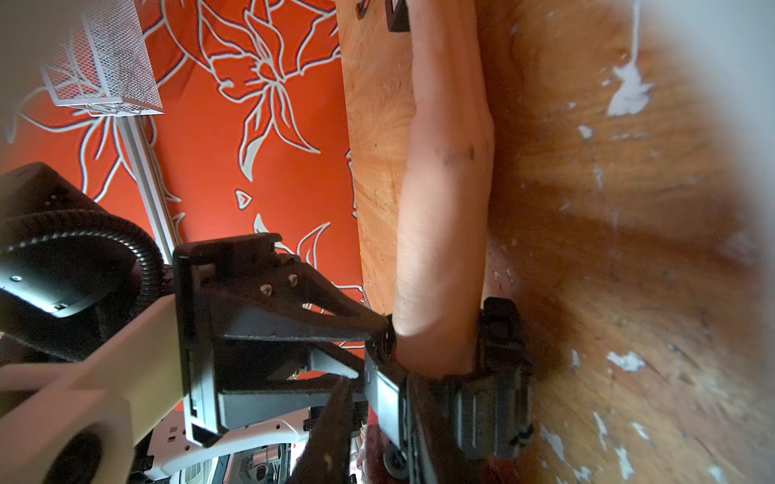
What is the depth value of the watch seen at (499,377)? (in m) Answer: I'd estimate 0.098 metres.
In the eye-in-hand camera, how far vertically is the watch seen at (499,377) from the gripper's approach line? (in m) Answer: 0.001 metres up in the tool frame.
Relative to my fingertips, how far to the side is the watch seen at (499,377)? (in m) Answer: 0.043 metres right, approximately.
